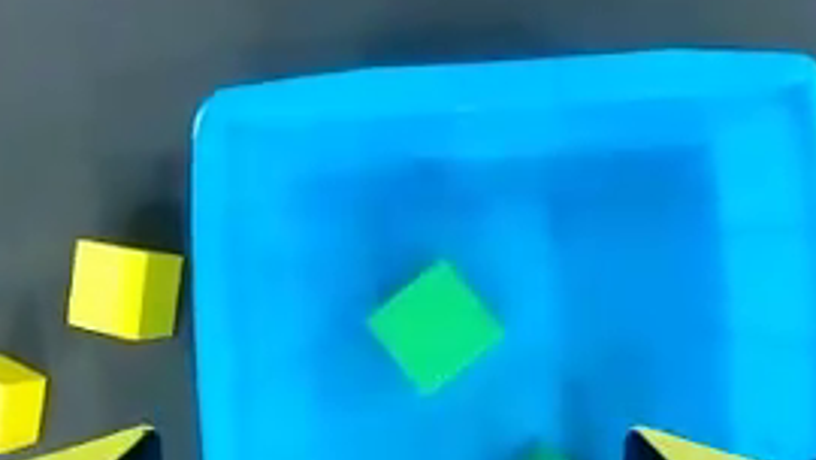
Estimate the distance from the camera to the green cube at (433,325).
The green cube at (433,325) sits about 0.18 metres away.
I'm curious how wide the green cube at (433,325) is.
Around 0.03 metres across.
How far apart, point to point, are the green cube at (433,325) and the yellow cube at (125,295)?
Around 0.10 metres.
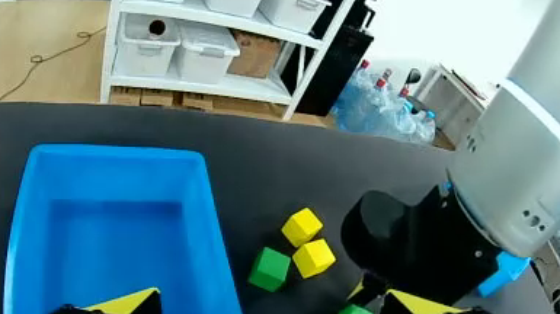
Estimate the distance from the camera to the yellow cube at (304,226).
The yellow cube at (304,226) sits about 0.34 metres away.
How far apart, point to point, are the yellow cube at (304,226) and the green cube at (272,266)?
Around 0.07 metres.
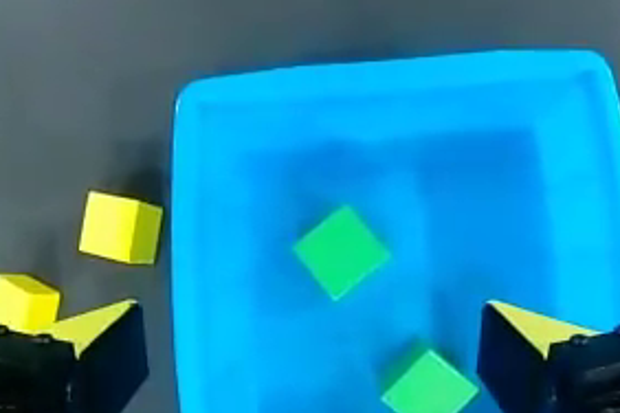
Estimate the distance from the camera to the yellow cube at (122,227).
The yellow cube at (122,227) sits about 0.20 metres away.
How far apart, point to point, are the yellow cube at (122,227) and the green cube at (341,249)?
Around 0.10 metres.
